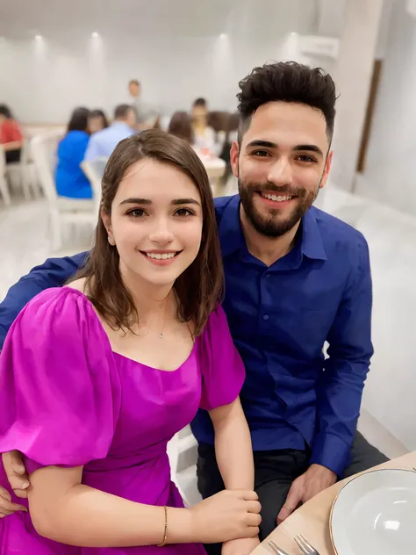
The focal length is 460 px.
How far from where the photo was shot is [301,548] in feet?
2.25

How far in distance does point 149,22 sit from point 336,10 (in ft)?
3.05

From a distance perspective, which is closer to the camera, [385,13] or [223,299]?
[223,299]

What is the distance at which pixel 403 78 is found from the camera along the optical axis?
192 centimetres

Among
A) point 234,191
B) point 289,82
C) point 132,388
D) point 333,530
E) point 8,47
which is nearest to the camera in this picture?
point 333,530

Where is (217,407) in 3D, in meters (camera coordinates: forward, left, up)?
(1.08, -0.02, -0.31)

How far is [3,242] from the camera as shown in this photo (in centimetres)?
259

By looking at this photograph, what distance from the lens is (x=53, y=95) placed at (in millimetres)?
2211

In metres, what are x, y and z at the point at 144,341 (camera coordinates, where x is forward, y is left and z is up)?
(0.91, 0.13, -0.13)

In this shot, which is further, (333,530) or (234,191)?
(234,191)

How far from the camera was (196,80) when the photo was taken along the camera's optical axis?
2318mm

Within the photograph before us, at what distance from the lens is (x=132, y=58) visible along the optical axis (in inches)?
87.2

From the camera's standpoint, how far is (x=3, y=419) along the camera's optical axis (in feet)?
2.60

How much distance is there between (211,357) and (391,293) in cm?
130

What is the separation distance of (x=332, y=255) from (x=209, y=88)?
148 cm

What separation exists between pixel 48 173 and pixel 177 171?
74.9 inches

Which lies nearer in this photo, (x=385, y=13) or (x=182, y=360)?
(x=182, y=360)

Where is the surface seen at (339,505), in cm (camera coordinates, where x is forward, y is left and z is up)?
(75, -21, -37)

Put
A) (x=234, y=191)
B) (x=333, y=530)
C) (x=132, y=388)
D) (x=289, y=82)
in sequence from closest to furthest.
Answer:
(x=333, y=530)
(x=132, y=388)
(x=289, y=82)
(x=234, y=191)

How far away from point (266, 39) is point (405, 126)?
2.93 feet

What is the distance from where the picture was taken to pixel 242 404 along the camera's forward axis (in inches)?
51.9

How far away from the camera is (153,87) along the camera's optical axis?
2.29 meters

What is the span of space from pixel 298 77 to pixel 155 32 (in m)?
1.39
